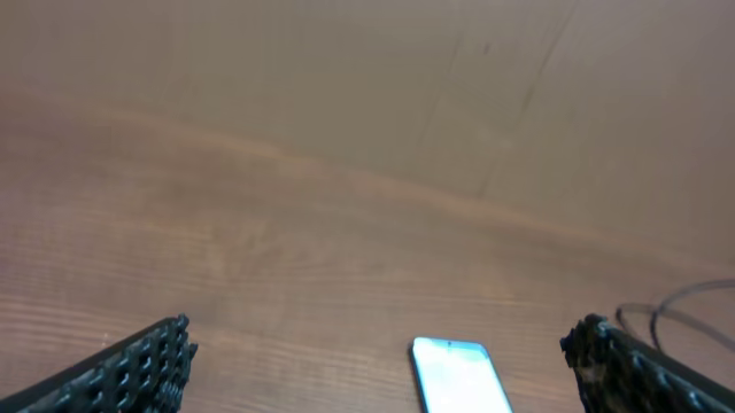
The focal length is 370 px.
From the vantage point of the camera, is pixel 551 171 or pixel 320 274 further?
pixel 551 171

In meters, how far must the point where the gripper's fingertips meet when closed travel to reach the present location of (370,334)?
0.249

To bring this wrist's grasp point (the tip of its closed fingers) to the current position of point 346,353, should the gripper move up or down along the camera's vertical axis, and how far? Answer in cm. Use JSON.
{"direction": "down", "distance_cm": 8.7}

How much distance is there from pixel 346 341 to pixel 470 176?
430 millimetres

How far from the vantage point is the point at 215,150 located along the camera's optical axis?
534 mm

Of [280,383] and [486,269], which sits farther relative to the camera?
[486,269]

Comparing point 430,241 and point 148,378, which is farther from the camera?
point 430,241

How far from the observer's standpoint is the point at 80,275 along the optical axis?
29.5cm

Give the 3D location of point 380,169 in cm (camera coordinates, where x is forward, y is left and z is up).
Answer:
(64.0, -2.1, 6.6)

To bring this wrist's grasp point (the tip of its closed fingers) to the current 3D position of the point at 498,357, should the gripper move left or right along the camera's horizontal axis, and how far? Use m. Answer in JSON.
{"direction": "right", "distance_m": 0.126}

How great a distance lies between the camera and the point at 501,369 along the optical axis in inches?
13.47

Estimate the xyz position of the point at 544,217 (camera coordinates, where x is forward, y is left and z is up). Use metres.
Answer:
(0.683, -0.324, -0.017)

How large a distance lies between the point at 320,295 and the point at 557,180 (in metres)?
0.520

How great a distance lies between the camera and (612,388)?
3.28 inches

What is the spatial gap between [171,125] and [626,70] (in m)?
0.711

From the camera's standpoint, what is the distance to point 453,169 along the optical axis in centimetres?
64.9

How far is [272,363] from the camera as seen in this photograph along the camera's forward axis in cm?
28.0

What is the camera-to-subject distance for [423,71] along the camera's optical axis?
1.863 feet

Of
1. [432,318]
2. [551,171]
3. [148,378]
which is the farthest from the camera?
[551,171]

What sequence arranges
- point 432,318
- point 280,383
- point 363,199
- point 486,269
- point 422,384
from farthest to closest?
1. point 363,199
2. point 486,269
3. point 432,318
4. point 422,384
5. point 280,383

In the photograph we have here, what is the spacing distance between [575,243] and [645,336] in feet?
0.641

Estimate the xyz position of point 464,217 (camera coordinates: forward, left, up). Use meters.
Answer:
(0.584, -0.150, -0.015)

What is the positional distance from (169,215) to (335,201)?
8.07 inches

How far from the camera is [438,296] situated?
0.405 meters

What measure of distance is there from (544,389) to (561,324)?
11.4cm

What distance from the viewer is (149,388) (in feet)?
0.234

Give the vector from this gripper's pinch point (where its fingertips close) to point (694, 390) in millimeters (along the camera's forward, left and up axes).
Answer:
(-31, -58, 2)
